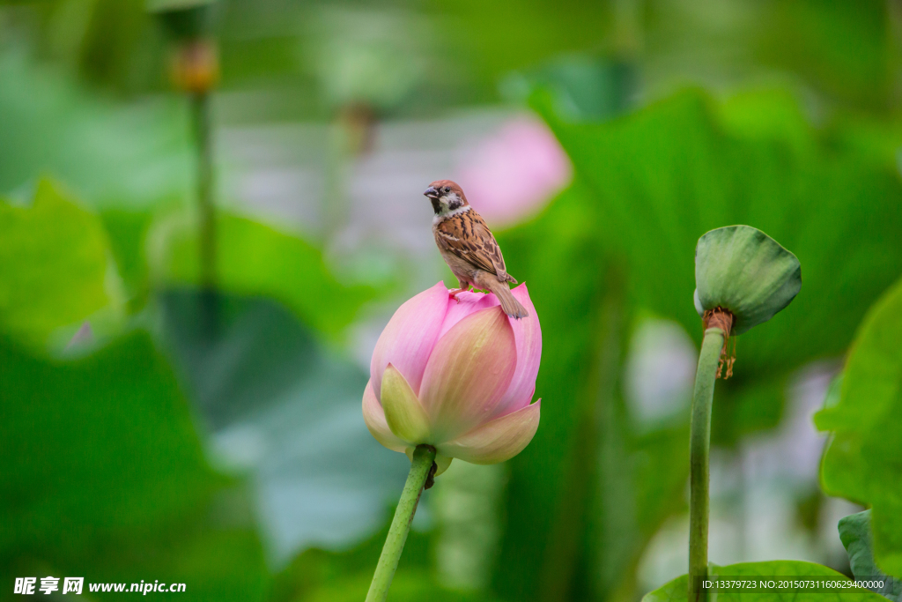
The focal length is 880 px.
Give the depth of the green lotus seed pod at <744, 275> relative to the camera. Answer in cm. Reply in plain English.
Looking through the camera, the green lotus seed pod at <744, 275> is about 63.8 cm away.
Measure the width of the green lotus seed pod at <744, 275> from the image. Answer in cm. Reply in plain English.
Measured across, the green lotus seed pod at <744, 275> comes to 7.8 cm.
Depth to the brown bird perched on flower at <470, 247>, please. Answer in cm. Reply in plain English.
The brown bird perched on flower at <470, 247> appears at a camera distance of 68.9 cm.
